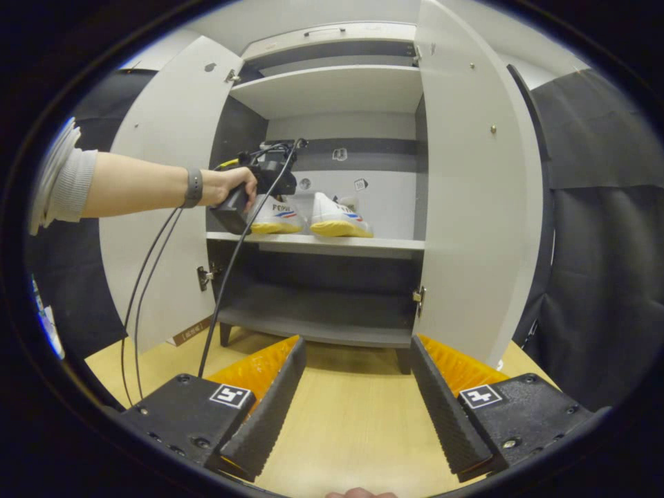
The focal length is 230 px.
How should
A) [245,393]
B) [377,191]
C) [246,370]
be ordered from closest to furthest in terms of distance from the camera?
[245,393]
[246,370]
[377,191]

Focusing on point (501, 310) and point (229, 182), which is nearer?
point (501, 310)

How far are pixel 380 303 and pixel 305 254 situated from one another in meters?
0.278

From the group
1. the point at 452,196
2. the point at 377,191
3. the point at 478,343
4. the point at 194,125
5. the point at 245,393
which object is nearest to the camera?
the point at 245,393

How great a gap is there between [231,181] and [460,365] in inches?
13.67

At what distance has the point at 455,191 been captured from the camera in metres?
0.212

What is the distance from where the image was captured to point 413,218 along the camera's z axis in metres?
0.595

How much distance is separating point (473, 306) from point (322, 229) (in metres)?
0.251

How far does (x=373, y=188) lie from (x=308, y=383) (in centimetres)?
58.9

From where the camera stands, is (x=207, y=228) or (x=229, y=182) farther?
(x=207, y=228)

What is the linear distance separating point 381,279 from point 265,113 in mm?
718

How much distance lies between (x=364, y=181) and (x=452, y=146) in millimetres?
417

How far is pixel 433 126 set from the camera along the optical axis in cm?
27.0

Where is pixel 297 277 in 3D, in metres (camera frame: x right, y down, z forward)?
(-0.108, 0.098, 0.680)

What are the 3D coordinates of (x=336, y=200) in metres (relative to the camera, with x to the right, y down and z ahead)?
(0.011, -0.164, 0.641)

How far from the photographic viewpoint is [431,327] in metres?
0.263

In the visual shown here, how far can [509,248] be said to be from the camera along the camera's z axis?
0.111 m

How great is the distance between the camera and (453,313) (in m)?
0.200

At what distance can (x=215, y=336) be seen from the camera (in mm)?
523

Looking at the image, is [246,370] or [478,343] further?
[478,343]

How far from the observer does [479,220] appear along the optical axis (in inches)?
6.19

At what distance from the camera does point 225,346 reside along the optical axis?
18.91 inches

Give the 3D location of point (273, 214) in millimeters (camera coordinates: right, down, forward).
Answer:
(-109, -73, 396)
